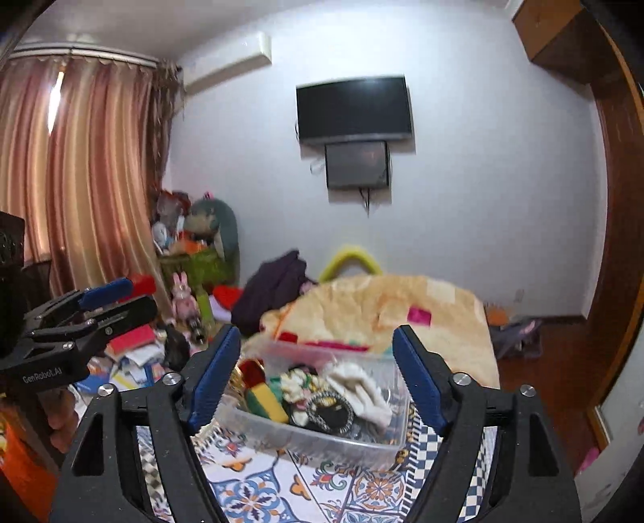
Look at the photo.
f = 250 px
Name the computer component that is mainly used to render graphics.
The GPU (graphics processing unit).

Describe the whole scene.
A cluttered room is seen from behind two dark gripper jaws with blue pads, with a clear bin of assorted items between them. Behind it are a cream-coloured covering, a dark purple cloth and a pile of colourful belongings. A screen and an air conditioner hang on the pale wall, and striped curtains cover the left side.

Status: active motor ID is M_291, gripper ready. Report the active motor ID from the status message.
The active motor ID is M_291.

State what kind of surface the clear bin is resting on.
The bin is resting on a surface with a colourful patterned tile design.

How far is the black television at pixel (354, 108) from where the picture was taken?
4.3 feet

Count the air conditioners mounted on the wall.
One air conditioner.

